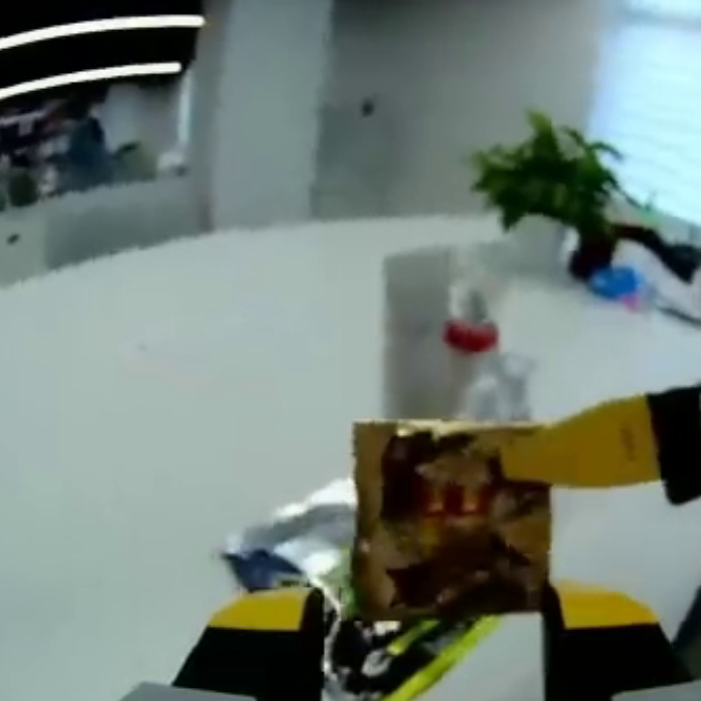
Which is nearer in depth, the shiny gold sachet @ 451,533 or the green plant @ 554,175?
The shiny gold sachet is closer.
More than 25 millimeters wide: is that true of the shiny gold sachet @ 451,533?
Yes
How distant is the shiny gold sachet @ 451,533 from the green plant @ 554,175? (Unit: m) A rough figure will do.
Around 0.96 meters, point to point.
